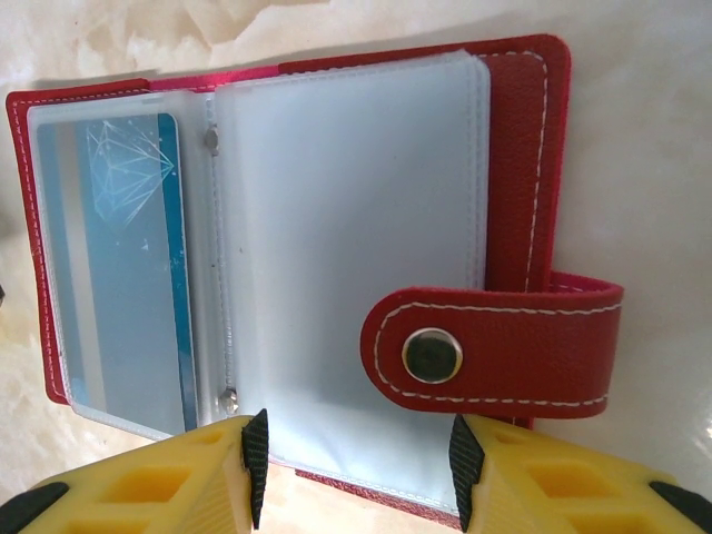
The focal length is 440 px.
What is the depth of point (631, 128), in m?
0.075
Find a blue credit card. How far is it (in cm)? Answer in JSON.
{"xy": [109, 171], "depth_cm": 11.4}
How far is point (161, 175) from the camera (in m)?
0.107
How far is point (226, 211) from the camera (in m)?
0.105
